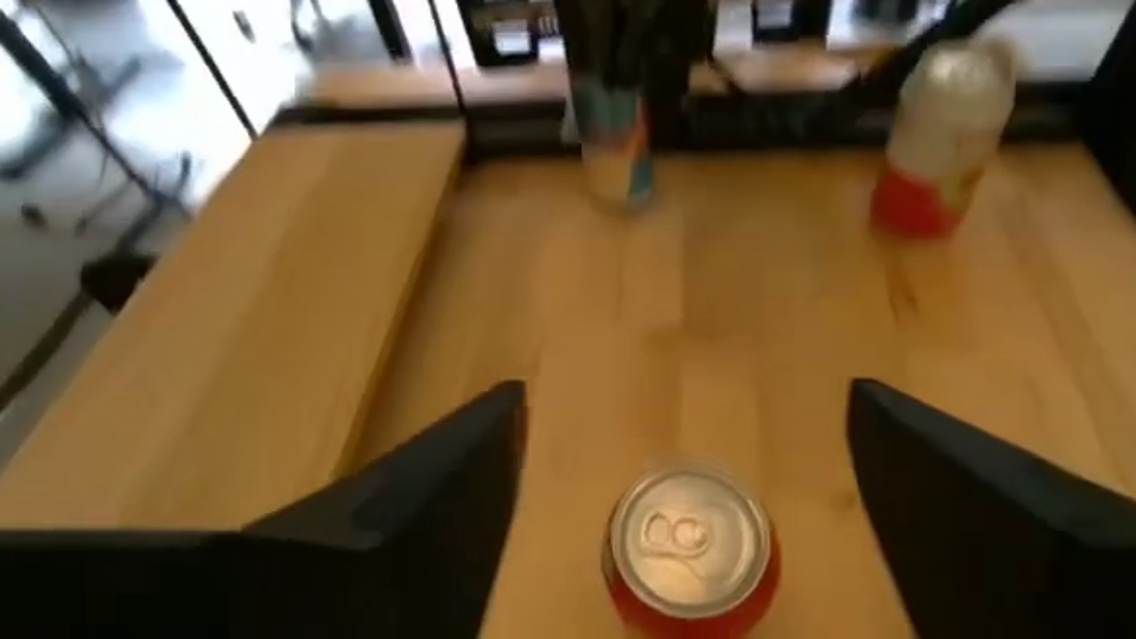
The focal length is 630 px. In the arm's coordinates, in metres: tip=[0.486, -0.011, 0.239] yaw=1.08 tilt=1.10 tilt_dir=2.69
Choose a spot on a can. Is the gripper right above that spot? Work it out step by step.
Can: pixel (693, 550)
Spot straight below the gripper: (683, 618)
Gap right in the image ≈ 0.004 m
Gap up in the image ≈ 0.022 m
Image right, in the arm's axes = (cos(yaw), sin(yaw)) = (cos(1.08), sin(1.08)) = (0.471, 0.882)
Image up, in the arm's axes = (-sin(yaw), cos(yaw)) = (-0.882, 0.471)
Move = gap right × image right + gap up × image up = 0.004 × (0.471, 0.882) + 0.022 × (-0.882, 0.471) = (-0.018, 0.014) m
Target = tip + move = (0.486, -0.011) + (-0.018, 0.014) = (0.468, 0.003) m
Distance to move = √((-0.018)² + 0.014²) = 0.023 m
Lined up (within 0.02 m)? 0.023 ≥ 0.02, so no
